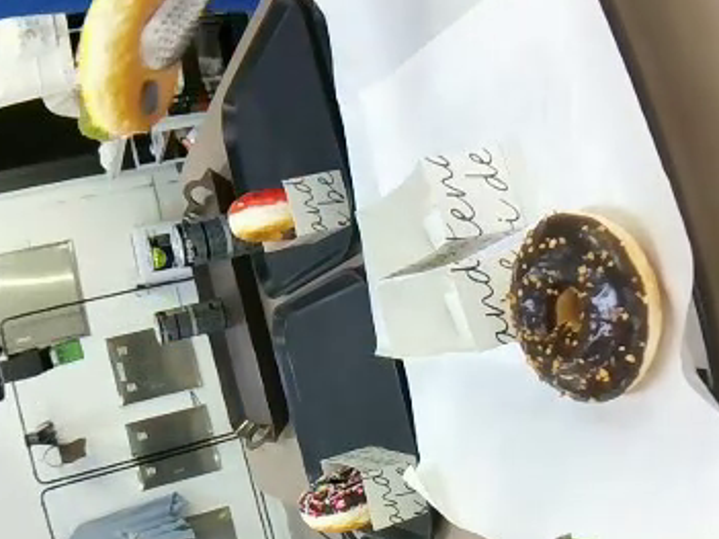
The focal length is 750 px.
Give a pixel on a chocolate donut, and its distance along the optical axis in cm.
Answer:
(586,306), 35.5 cm

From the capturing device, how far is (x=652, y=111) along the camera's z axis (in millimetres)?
355

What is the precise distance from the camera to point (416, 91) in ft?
1.62

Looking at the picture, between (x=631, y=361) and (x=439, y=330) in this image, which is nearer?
(x=631, y=361)

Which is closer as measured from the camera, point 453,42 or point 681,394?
point 681,394

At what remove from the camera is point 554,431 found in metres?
0.42

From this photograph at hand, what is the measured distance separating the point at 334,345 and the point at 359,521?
0.585 feet

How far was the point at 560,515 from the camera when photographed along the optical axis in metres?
0.42

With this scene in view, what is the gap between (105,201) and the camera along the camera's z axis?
10.019 feet

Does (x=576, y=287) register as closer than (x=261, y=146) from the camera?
Yes

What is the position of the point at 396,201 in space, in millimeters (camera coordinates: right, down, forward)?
(24, -44, 487)

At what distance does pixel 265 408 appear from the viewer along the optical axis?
92.6cm

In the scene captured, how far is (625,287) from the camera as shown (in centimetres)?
33.5

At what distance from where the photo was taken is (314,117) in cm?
66.4

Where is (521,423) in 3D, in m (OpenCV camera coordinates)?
(0.099, 0.092, 0.442)

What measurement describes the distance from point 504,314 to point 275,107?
1.329 feet

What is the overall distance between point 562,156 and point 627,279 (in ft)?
0.27

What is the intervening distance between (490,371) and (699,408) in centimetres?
16.8
